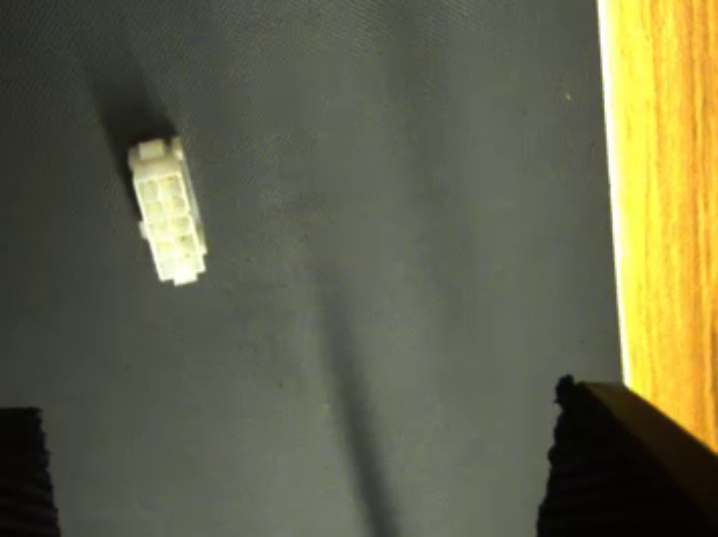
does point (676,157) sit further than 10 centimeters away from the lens yes
